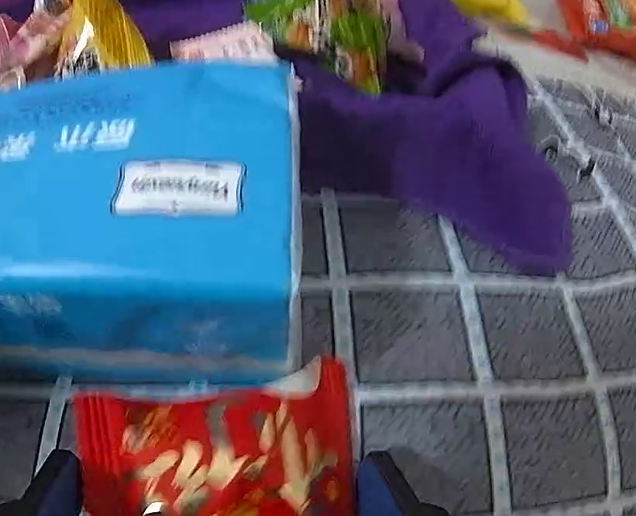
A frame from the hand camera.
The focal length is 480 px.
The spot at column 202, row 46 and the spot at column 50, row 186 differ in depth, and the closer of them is the spot at column 50, row 186.
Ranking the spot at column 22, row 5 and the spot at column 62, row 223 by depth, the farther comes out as the spot at column 22, row 5.
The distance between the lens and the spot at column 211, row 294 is 87mm.
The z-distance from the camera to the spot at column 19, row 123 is 111mm.
